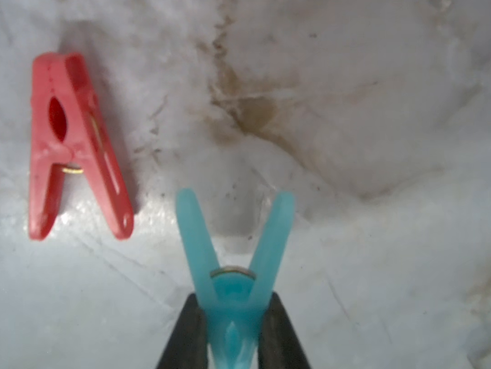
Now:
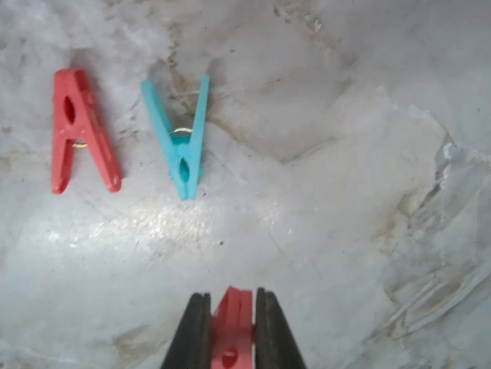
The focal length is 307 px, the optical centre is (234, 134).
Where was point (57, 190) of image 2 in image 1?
[38, 232]
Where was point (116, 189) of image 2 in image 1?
[125, 232]
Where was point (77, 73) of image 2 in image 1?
[71, 59]
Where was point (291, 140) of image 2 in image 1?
[380, 169]
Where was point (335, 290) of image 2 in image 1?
[406, 356]
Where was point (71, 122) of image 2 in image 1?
[60, 137]
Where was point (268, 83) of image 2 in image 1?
[359, 87]
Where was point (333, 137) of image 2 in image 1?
[438, 167]
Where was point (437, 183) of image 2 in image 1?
out of view
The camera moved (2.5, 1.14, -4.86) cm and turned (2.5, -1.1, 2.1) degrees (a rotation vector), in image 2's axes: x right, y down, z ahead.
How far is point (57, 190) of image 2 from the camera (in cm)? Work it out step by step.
Same point in image 1: (38, 232)
Lens distortion: small, but non-square pixels can throw off triangulation
Depth ~ 14.4 cm
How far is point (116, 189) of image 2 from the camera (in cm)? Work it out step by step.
Same point in image 1: (125, 232)
Lens distortion: small, but non-square pixels can throw off triangulation
Depth ~ 14.8 cm
